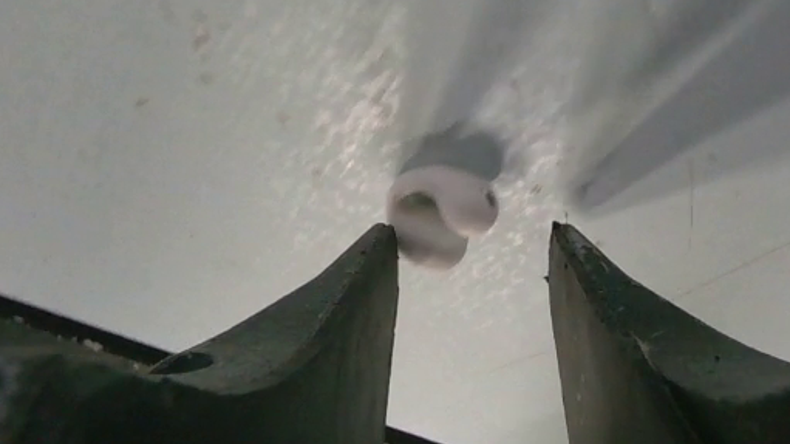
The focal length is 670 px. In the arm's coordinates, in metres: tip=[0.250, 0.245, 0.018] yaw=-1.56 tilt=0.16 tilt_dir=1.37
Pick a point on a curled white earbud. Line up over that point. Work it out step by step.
Curled white earbud: pixel (439, 198)
Going straight down, the gripper lands at: (473, 234)
Error right in the image ≈ -0.008 m
Error up in the image ≈ 0.009 m
Image right, in the arm's axes = (cos(yaw), sin(yaw)) = (cos(-1.56), sin(-1.56)) = (0.011, -1.000)
Image up, in the arm's axes = (-sin(yaw), cos(yaw)) = (1.000, 0.011)
Move = error right × image right + error up × image up = -0.008 × (0.011, -1.000) + 0.009 × (1.000, 0.011) = (0.009, 0.008) m
Goal = tip + move = (0.250, 0.245) + (0.009, 0.008) = (0.259, 0.253) m
Distance to move = √(0.009² + 0.008²) = 0.012 m
Lined up already (within 0.02 m)? 0.012 < 0.02, so yes
